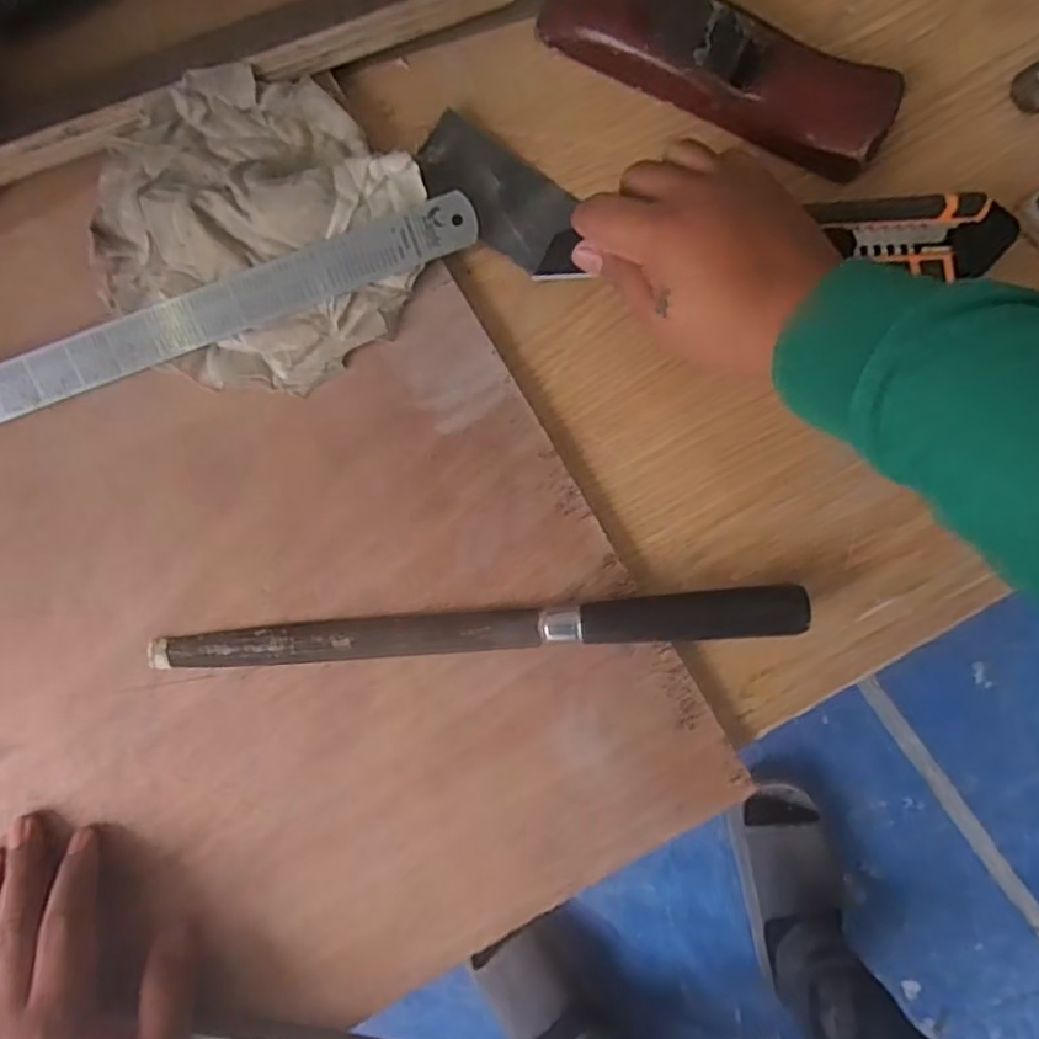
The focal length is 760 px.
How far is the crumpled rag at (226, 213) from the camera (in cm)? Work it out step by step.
Edges: (97, 198), (425, 198)
True size ≈ 17.2 cm
Size in the image = 425 - 97 = 328 px
Distance from the camera = focal length * true size / size in the image = 760 * 17.2 / 328 = 39.9 cm
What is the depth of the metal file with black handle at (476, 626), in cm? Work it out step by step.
Edges: (150, 659), (811, 609)
True size ≈ 33.1 cm
Size in the image = sqrt((811 - 150)^2 + (659 - 609)^2) = 663 px
Distance from the camera = focal length * true size / size in the image = 760 * 33.1 / 663 = 37.9 cm
